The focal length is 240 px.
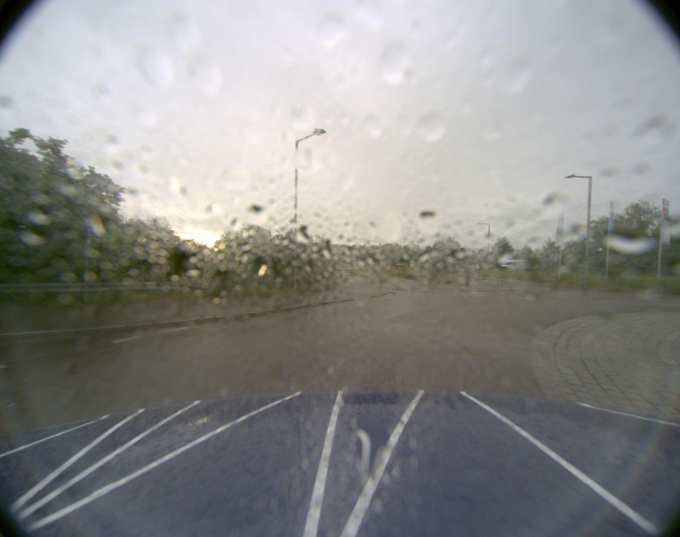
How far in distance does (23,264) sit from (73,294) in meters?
2.99

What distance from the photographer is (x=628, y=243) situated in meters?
34.8

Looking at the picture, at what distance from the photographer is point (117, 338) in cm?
583

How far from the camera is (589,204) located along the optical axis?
58.1 ft

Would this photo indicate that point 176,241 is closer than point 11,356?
No

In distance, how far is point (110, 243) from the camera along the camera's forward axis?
888 centimetres

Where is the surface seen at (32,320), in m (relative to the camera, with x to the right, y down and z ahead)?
(-8.69, 1.37, 6.71)

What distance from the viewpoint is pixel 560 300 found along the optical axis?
1181cm

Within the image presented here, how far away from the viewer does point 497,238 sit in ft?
172

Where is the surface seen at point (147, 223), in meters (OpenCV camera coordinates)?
(-14.21, -3.52, 17.49)

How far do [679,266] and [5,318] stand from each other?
56.1m

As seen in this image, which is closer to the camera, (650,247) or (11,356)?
(11,356)

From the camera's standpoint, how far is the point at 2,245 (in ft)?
26.0

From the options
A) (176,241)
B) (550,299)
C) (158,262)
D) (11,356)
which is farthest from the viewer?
(176,241)

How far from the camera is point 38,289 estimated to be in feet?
26.0

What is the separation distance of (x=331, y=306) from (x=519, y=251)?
58.7 meters

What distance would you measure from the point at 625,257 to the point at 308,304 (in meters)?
45.0

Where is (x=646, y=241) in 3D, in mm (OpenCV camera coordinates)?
(40991, -3985, 32051)

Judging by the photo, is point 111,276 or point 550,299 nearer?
point 111,276

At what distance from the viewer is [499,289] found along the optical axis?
16.6 meters

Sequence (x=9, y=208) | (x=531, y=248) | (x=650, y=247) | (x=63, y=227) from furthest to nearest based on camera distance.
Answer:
(x=531, y=248)
(x=650, y=247)
(x=9, y=208)
(x=63, y=227)

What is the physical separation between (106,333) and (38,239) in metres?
5.94

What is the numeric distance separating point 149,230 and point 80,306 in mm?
11121
